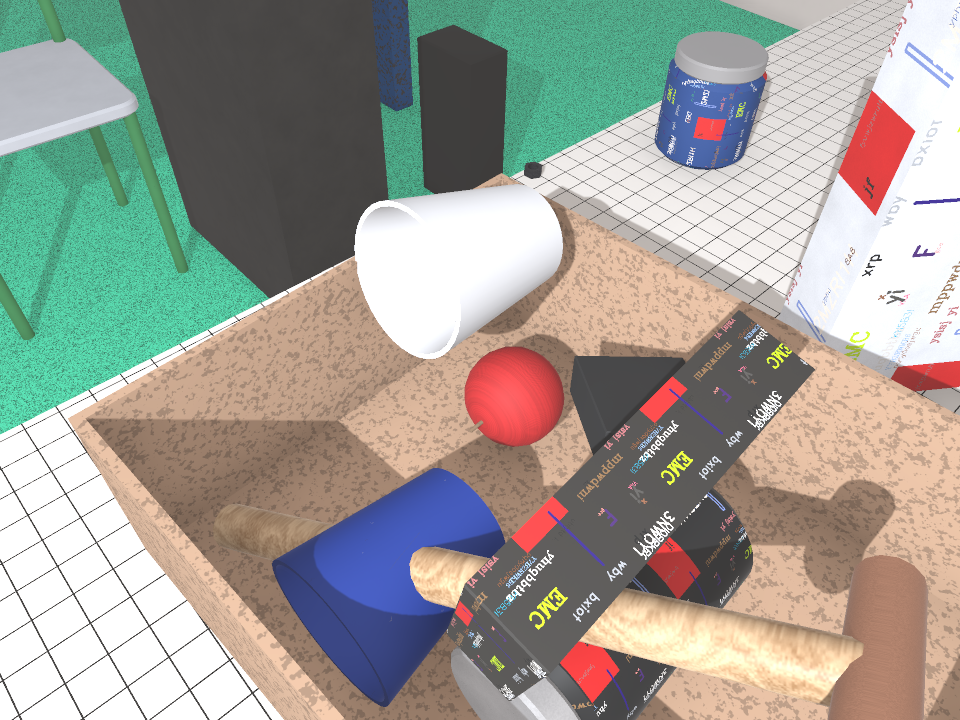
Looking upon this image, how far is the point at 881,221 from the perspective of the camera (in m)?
0.415

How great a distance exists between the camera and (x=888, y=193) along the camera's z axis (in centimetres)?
40.7

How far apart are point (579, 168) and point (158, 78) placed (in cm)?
131.4

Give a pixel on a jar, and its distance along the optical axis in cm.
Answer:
(711,99), 67.7 cm

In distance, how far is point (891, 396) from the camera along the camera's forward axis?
376mm

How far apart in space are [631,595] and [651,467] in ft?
0.209

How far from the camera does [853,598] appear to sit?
0.285m

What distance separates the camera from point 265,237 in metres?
1.649

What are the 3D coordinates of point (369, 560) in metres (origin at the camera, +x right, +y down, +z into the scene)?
(-0.050, 0.091, 0.341)

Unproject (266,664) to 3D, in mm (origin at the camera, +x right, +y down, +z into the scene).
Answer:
(-84, 120, 295)

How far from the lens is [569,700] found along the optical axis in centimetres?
31.0

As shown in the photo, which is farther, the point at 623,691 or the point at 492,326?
the point at 492,326

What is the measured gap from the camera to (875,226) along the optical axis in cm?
42.1

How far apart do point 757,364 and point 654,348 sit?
0.608 feet

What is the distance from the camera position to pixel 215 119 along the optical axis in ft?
5.027

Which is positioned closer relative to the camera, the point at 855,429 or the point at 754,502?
the point at 855,429

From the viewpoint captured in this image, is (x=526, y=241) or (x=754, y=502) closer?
(x=526, y=241)

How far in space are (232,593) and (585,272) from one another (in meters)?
0.296
